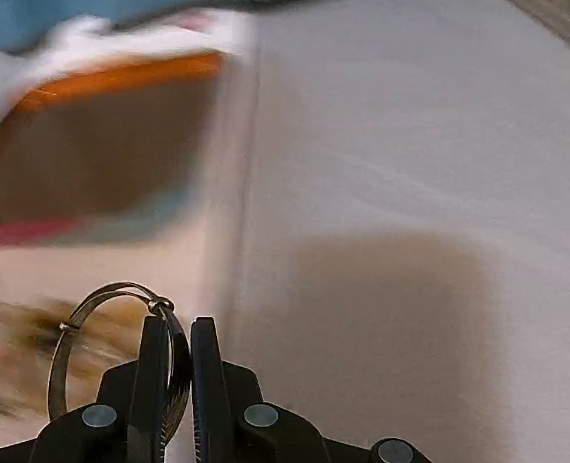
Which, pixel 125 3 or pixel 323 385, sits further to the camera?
pixel 125 3

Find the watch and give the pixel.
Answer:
[178, 370]

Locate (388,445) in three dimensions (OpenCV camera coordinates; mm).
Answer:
(21, 38, 71)

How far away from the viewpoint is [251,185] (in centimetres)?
26.1

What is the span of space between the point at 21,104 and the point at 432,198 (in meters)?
0.430

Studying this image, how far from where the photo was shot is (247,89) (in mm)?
359

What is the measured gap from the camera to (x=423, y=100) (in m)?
0.309

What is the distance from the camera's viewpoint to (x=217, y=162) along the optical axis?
284 millimetres

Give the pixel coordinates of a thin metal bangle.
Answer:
[89, 323]

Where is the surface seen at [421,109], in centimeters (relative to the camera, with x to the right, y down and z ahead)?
(10.3, -8.5, 30.1)

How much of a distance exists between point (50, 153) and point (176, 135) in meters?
0.117

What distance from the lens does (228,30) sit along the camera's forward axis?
49.1cm

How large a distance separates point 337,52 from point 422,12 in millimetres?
161

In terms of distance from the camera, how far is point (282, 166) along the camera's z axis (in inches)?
10.73

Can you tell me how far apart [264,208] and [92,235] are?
99 mm

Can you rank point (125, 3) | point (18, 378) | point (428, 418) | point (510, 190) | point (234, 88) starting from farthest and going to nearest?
point (125, 3), point (234, 88), point (510, 190), point (18, 378), point (428, 418)

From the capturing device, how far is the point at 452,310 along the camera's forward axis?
0.600ft

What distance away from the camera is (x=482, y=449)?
0.138 meters

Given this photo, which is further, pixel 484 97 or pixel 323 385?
pixel 484 97
